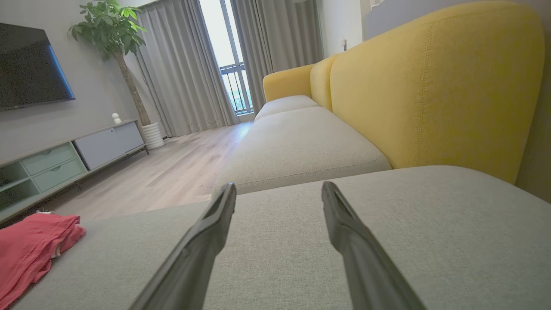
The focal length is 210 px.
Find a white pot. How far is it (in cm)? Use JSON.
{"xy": [153, 134], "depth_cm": 309.5}
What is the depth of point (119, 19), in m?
2.586
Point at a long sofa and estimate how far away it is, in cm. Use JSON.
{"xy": [301, 142], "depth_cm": 76.5}
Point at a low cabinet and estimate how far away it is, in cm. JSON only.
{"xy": [69, 161], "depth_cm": 185.5}
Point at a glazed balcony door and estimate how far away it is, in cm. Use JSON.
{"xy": [232, 82], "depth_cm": 366.3}
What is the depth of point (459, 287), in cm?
19.7
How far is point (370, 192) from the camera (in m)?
0.375
